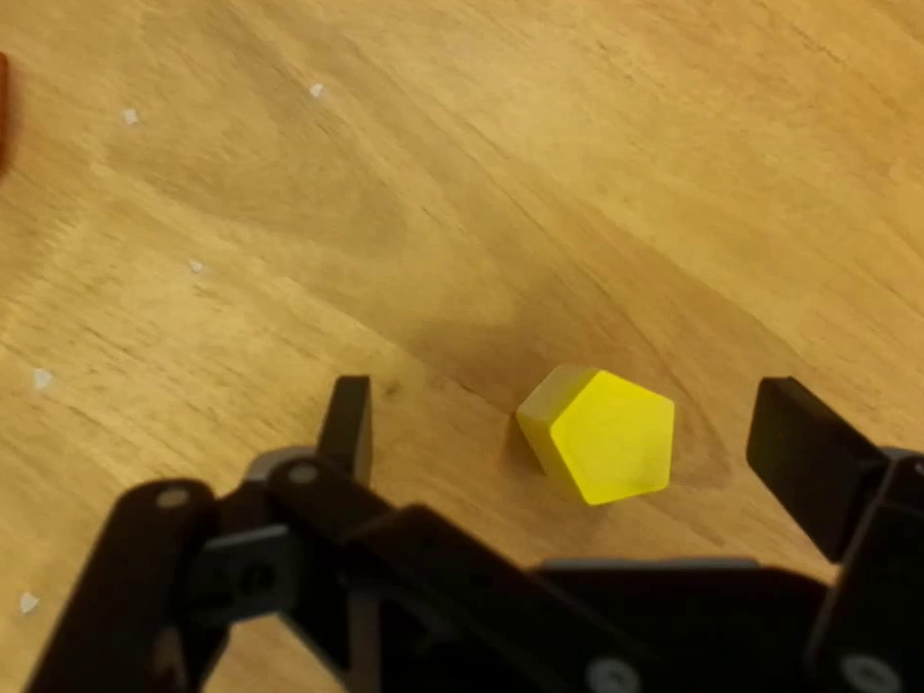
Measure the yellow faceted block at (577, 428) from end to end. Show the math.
Actual size ≈ 5.2 cm
Edges: (522, 403), (668, 469)
Apparent size = √((668 − 522)² + (469 − 403)²) = 160 px
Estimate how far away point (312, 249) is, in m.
0.245
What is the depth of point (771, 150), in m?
0.265
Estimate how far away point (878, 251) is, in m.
0.271
